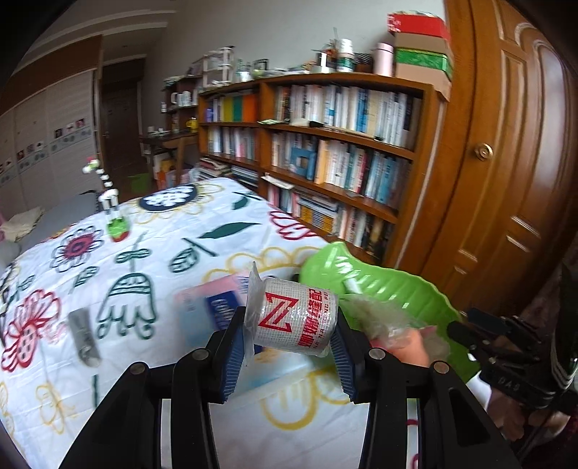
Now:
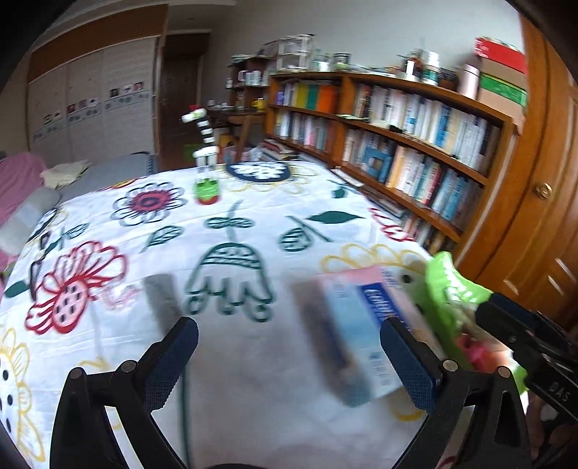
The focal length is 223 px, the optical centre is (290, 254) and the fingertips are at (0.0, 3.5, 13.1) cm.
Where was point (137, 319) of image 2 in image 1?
[67, 348]
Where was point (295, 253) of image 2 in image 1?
[181, 273]
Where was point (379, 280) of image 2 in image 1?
[234, 288]
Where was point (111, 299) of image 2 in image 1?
[50, 335]
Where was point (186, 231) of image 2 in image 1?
[100, 269]
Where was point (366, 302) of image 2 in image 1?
[211, 312]
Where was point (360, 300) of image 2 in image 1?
[205, 311]
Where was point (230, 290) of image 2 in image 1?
[126, 315]
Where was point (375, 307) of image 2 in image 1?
[220, 316]
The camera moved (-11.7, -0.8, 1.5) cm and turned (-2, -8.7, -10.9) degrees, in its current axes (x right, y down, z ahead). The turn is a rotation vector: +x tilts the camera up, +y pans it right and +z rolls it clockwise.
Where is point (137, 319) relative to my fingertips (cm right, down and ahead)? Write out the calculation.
Match in image 1: (67, 348)
Lens distortion: too large to triangulate
Depth by eye ~ 18.5 cm
Right of the camera ~ -16.0 cm
Down from the camera ~ 6.8 cm
From the fingertips = (right, down, depth) - fingertips = (-16.0, 6.8, 18.5) - (0.0, 3.5, 13.1) = (-16.0, 3.3, 5.4) cm
Between the fingers? no
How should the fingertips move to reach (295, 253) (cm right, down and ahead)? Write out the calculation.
Match in image 1: (181, 273)
Lens distortion: too large to triangulate
Depth by eye ~ 29.4 cm
Right of the camera = (x - centre x) * depth / focal length = (295 - 290) * 29.4 / 223 = 0.7 cm
Down from the camera = (y - centre y) * depth / focal length = (253 - 254) * 29.4 / 223 = -0.1 cm
From the fingertips = (right, down, depth) - fingertips = (0.7, -0.1, 29.4) - (0.0, 3.5, 13.1) = (0.7, -3.6, 16.3) cm
Between the fingers? no
